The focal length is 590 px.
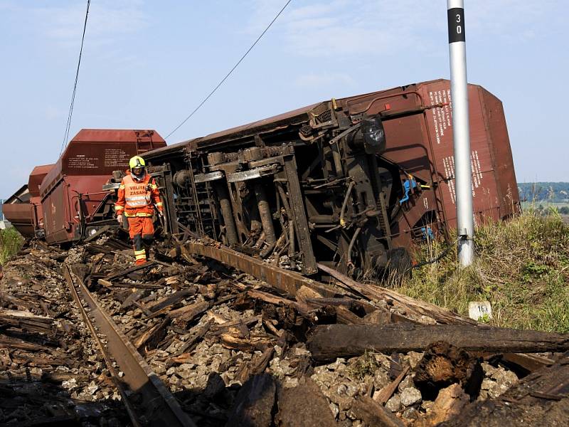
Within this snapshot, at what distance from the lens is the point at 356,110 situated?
8.27m

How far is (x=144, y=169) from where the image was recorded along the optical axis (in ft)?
36.8

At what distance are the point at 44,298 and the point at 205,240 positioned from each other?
2749 millimetres

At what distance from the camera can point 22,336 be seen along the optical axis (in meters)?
6.62

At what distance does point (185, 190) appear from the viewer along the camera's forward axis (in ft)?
42.5

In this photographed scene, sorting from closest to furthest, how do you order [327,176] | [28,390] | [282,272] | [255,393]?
[255,393], [28,390], [282,272], [327,176]

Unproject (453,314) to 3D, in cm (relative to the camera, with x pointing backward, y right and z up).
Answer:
(-497, 143, -86)

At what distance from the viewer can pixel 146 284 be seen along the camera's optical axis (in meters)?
9.24

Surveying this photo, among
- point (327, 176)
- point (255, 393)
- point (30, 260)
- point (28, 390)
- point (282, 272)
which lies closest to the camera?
point (255, 393)

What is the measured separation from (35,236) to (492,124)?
57.3 ft

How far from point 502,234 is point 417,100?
2.27 m

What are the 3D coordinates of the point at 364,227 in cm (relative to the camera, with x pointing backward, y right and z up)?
(-773, 105, -18)

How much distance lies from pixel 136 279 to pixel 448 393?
288 inches

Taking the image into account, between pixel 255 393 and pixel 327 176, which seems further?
pixel 327 176

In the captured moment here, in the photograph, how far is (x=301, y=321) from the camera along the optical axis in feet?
16.2

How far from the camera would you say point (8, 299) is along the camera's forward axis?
8.62m

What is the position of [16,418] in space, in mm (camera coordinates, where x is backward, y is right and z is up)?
(-3994, -1822, -1392)

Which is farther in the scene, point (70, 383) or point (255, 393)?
point (70, 383)

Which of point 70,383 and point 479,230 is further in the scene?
point 479,230

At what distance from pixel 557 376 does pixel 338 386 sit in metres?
1.32

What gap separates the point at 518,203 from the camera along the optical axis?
9.10 meters

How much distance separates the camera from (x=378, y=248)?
306 inches

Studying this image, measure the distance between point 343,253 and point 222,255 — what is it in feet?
6.07
